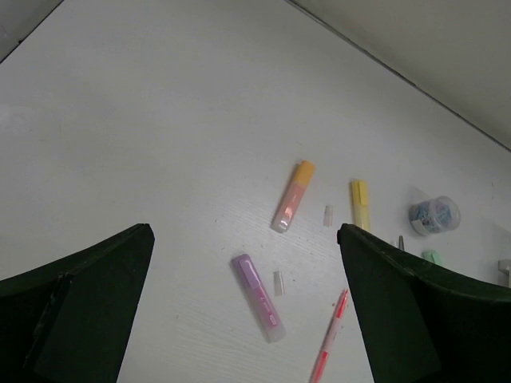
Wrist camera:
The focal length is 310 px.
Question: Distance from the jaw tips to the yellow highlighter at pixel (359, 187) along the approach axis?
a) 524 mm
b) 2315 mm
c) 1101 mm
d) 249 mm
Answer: d

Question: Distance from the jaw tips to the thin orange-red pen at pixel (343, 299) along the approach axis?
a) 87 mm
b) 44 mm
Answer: a

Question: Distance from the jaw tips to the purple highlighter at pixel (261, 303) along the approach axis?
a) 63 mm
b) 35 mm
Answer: a

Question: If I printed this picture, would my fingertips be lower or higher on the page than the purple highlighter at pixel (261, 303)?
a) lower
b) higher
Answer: b

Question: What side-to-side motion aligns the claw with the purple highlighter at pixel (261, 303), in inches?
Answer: 0.4 in right

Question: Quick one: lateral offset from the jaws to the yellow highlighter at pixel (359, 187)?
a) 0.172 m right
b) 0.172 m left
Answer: a

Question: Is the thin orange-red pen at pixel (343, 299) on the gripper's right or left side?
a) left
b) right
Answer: b

